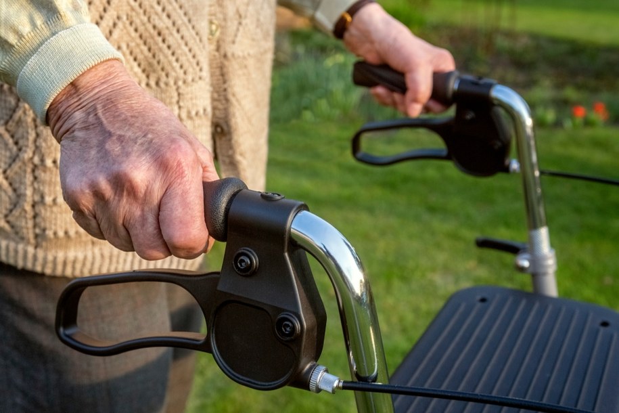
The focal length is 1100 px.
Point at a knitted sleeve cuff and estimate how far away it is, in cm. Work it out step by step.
Location: (61, 63)
Endpoints: (21, 97), (101, 32)
Size in the image = √((101 − 21)² + (97 − 32)²) = 103 px
Actual size ≈ 7.5 cm
Depth = focal length × actual size / size in the image = 1100 × 7.5 / 103 = 80.1 cm
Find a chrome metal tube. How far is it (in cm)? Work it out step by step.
Location: (531, 190)
Endpoints: (509, 89), (549, 294)
Size in the image = √((549 − 509)² + (294 − 89)²) = 209 px
Actual size ≈ 21.1 cm
Depth = focal length × actual size / size in the image = 1100 × 21.1 / 209 = 111.1 cm
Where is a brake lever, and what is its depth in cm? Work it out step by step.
Location: (234, 296)
Endpoints: (57, 322), (313, 284)
Size in the image = √((313 − 57)² + (322 − 284)²) = 259 px
Actual size ≈ 18.0 cm
Depth = focal length × actual size / size in the image = 1100 × 18.0 / 259 = 76.4 cm
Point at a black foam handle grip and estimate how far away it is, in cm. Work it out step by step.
Location: (398, 82)
Endpoints: (352, 72), (452, 89)
Size in the image = √((452 − 352)² + (89 − 72)²) = 101 px
Actual size ≈ 10.8 cm
Depth = focal length × actual size / size in the image = 1100 × 10.8 / 101 = 117.6 cm
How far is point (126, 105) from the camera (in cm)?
80.2
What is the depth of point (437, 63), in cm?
115.3
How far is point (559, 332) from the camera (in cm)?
108.8
